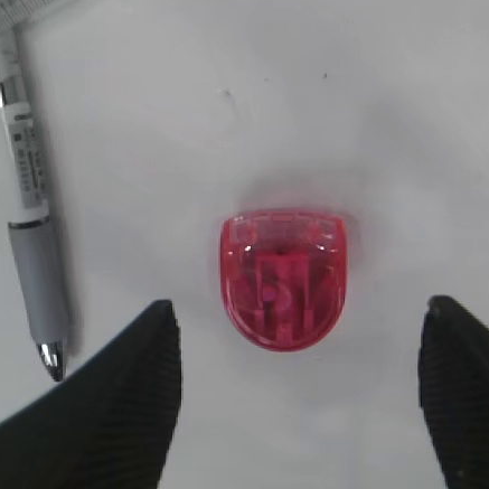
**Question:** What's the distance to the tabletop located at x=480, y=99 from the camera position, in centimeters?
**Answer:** about 15.7 cm

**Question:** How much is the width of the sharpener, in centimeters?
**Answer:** about 3.6 cm

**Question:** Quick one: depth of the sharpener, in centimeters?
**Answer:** about 15.7 cm

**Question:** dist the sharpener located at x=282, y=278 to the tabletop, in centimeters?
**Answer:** about 7.6 cm

